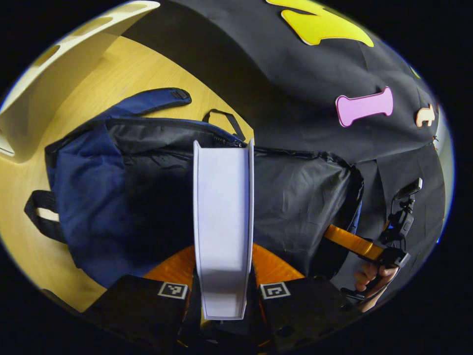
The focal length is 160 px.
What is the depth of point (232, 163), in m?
0.107
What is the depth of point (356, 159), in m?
0.634
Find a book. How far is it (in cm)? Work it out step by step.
Pixel: (222, 227)
Opposite edges: (193, 230), (253, 230)
Apparent size = 253 - 193 = 60 px
Actual size ≈ 4.1 cm
Depth = focal length · actual size / apparent size = 160 · 4.1 / 60 = 10.9 cm
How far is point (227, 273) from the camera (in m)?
0.099
